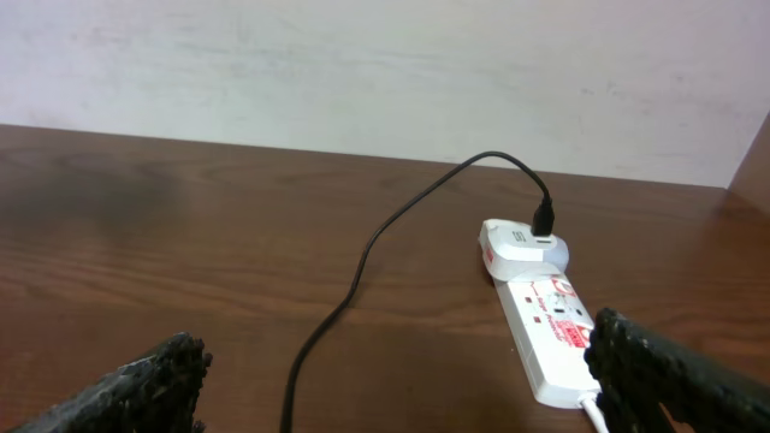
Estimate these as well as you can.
So how long's the white adapter? 15.8 centimetres
How far back from the lens is the white adapter? 33.3 centimetres
Would you mind estimating how wide the white adapter is? 6.3 centimetres
